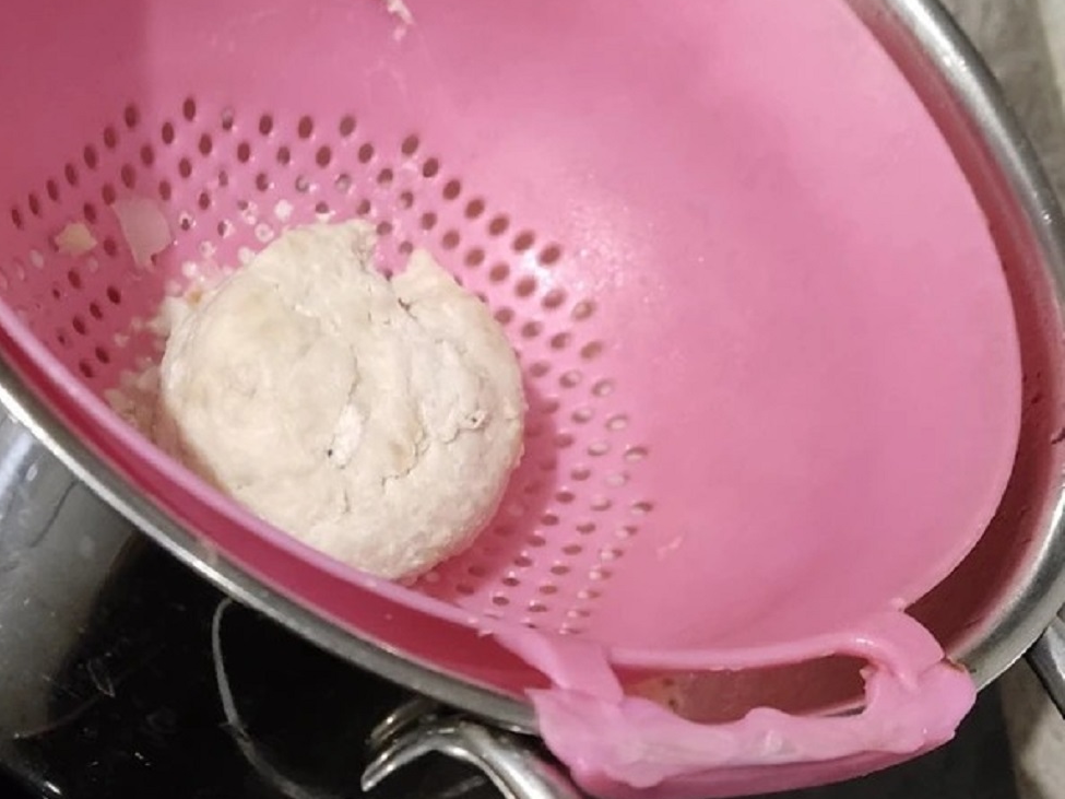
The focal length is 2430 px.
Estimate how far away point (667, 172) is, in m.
0.514
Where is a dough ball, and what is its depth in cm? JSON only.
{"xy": [347, 400], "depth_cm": 47.6}
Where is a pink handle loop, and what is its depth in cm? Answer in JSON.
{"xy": [758, 737], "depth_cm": 38.0}
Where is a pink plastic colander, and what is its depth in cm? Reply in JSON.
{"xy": [481, 127], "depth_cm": 52.8}
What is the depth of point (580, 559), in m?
0.502
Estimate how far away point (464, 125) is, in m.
0.528
